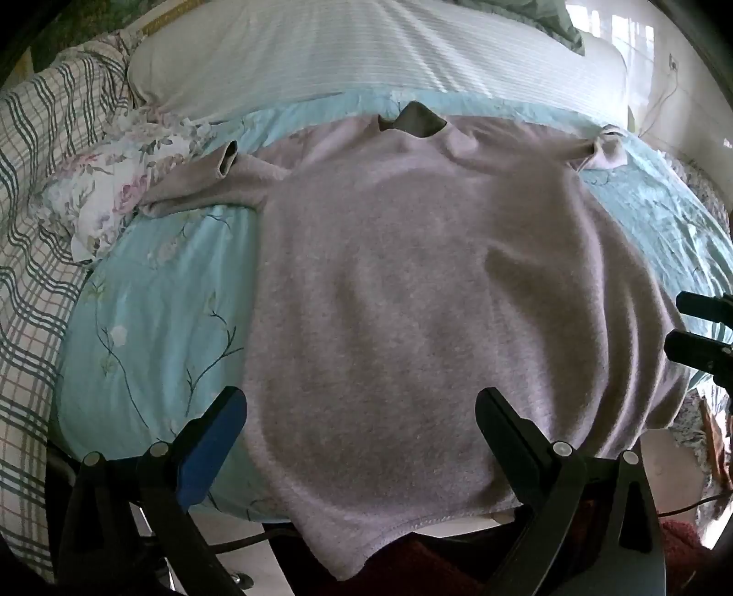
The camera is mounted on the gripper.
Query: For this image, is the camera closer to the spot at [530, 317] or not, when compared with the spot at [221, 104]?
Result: yes
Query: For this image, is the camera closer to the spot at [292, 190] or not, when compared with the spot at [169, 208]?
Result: yes
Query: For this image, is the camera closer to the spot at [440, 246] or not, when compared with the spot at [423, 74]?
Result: yes
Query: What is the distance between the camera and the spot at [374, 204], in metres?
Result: 0.291
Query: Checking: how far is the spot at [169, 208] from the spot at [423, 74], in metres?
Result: 0.627
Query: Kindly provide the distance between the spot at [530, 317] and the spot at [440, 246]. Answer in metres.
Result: 0.112
